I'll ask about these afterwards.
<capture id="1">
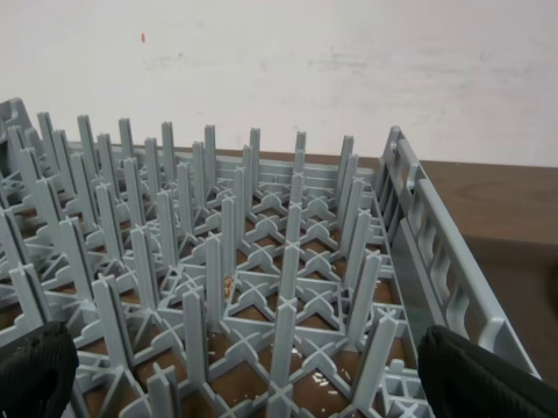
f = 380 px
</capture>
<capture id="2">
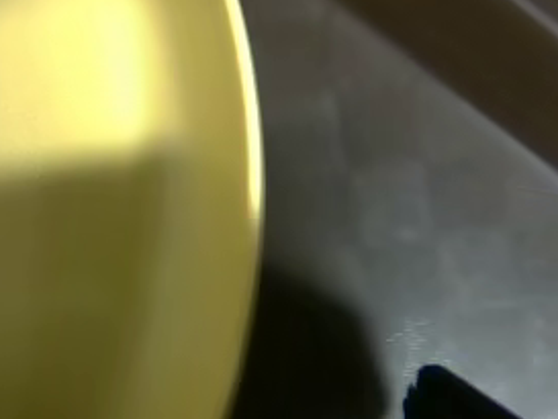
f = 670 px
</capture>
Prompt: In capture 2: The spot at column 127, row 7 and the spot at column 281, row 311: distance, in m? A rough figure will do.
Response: About 0.05 m apart.

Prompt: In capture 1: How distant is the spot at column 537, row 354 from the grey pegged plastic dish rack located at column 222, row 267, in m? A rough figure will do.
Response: Roughly 0.25 m in a straight line.

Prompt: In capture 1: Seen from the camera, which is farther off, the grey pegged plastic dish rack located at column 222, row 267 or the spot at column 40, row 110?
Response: It's the spot at column 40, row 110.

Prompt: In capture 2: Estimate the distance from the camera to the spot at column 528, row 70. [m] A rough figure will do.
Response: Roughly 0.11 m from the viewpoint.

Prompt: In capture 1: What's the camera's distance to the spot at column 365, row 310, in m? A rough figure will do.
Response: About 0.27 m from the camera.

